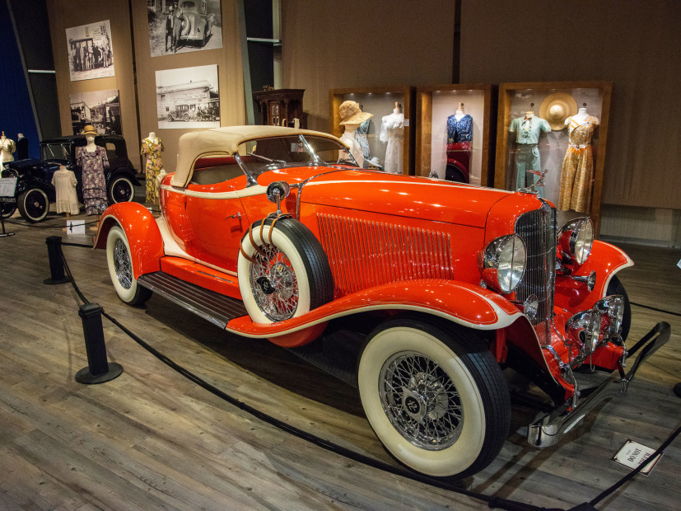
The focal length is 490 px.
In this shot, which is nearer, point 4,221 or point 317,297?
point 317,297

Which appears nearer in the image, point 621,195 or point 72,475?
point 72,475

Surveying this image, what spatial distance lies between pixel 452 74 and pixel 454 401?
6.12m

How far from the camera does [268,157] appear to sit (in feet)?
11.8

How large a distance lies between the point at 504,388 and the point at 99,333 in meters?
2.36

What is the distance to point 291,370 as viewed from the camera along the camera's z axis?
315cm

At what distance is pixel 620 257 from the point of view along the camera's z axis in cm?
299

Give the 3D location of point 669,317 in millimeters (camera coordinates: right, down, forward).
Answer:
(2694, 510, 4036)

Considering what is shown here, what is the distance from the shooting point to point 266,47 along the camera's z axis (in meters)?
8.85

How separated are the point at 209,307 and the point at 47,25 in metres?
12.8

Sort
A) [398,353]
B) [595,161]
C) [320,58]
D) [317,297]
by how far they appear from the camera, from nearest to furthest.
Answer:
[398,353]
[317,297]
[595,161]
[320,58]

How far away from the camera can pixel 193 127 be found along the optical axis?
9.83 m

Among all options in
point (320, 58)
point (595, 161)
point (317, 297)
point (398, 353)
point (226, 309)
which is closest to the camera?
point (398, 353)

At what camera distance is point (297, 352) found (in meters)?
2.62

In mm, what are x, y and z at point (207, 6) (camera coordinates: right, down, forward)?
(-2447, -4592, 8909)

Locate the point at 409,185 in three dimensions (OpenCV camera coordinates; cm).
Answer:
(38, -38, 266)

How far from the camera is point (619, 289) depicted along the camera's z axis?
300 centimetres

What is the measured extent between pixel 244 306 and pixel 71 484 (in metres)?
1.31

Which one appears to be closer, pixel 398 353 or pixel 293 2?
pixel 398 353

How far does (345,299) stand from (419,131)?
5.27 m

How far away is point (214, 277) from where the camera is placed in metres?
3.48

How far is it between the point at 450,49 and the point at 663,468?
620cm

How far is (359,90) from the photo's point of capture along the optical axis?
736cm
